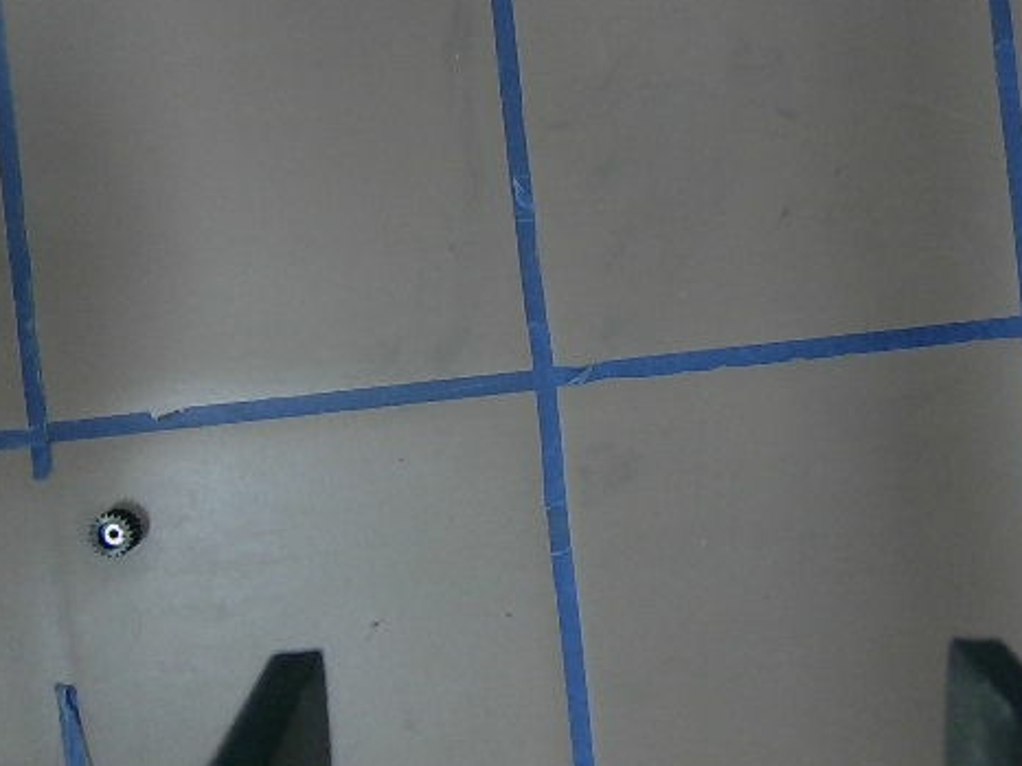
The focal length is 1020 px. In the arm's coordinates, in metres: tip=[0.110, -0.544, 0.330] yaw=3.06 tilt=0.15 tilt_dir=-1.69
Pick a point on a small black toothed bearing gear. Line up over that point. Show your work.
Small black toothed bearing gear: pixel (119, 530)
Where the gripper would land: (580, 450)
Error right in the picture: about -0.222 m
Error up in the picture: about -0.032 m
Picture right, in the arm's axes = (cos(yaw), sin(yaw)) = (cos(3.06), sin(3.06)) = (-0.997, 0.082)
Picture up, in the arm's axes = (-sin(yaw), cos(yaw)) = (-0.082, -0.997)
Move = error right * picture right + error up * picture up = -0.222 * (-0.997, 0.082) + (-0.032) * (-0.082, -0.997) = (0.224, 0.014) m
Goal = tip + move = (0.110, -0.544) + (0.224, 0.014) = (0.334, -0.530) m
Length of the move = sqrt(0.224^2 + 0.014^2) = 0.224 m
Lined up to begin with (within 0.02 m)? 0.224 >= 0.02, so no
